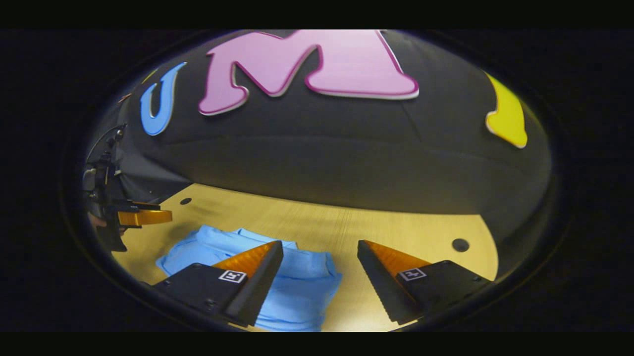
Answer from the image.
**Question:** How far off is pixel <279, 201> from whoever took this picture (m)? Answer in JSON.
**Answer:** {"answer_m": 0.477}

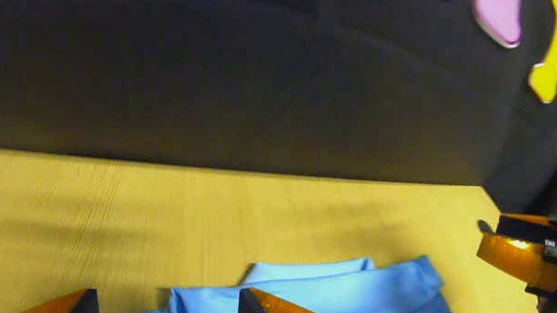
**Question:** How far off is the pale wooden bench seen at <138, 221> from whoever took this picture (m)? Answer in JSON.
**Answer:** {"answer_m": 0.287}

